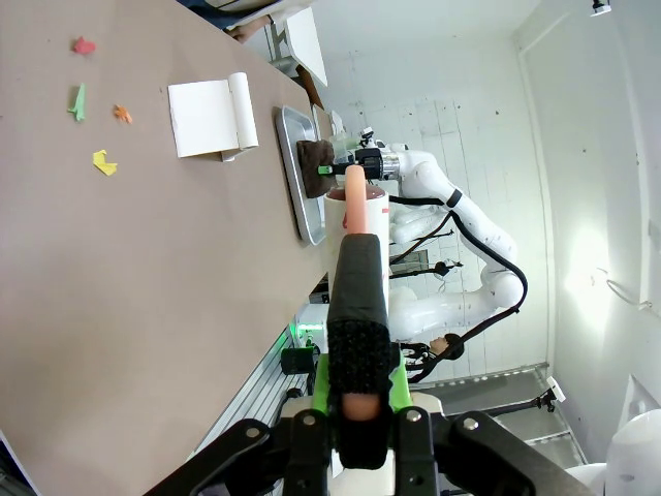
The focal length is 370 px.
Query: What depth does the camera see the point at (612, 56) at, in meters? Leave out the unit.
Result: 1.675
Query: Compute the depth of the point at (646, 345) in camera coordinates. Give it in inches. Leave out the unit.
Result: 70.6
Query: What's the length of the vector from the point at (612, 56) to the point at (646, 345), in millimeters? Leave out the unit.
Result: 1903
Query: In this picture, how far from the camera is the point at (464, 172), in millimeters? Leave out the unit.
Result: 3696
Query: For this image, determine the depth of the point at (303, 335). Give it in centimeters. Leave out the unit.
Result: 115.1
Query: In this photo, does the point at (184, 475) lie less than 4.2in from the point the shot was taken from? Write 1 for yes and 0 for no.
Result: 1
